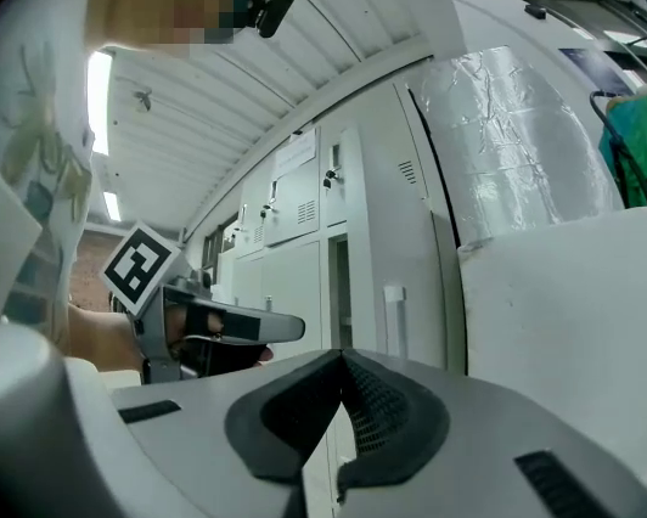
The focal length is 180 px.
1. the camera and the spot at pixel (283, 322) less than 8 centimetres apart? Return a boolean.
false
2. Is distance camera to the spot at pixel (409, 152) smaller than 23 centimetres? Return a boolean.
false
3. Which is the closer of the two, the spot at pixel (455, 330) or the spot at pixel (494, 365)?
the spot at pixel (494, 365)
